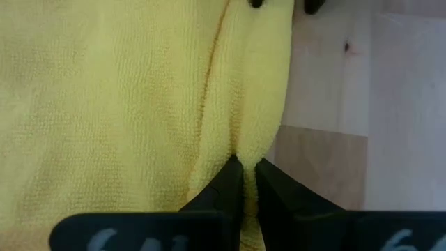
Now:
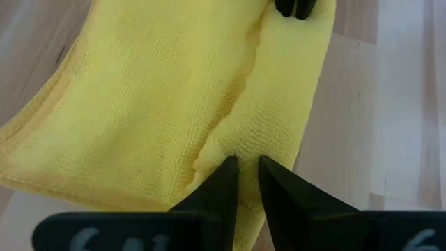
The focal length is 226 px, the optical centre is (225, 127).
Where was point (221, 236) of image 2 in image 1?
on the gripper
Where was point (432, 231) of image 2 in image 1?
on the gripper
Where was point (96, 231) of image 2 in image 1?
on the gripper
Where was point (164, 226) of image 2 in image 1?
on the gripper
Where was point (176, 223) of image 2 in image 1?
on the gripper
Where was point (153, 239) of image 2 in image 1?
on the gripper
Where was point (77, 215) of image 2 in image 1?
on the gripper
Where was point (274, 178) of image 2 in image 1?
on the gripper
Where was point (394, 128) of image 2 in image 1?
out of view
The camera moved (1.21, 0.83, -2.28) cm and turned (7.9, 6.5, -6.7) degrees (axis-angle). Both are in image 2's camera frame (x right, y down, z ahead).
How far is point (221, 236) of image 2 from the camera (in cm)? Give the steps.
In image 1: it moves with the camera, so can't triangulate
Depth ≈ 5.5 cm
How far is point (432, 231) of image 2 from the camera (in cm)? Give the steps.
In image 1: it moves with the camera, so can't triangulate
Depth ≈ 3.5 cm
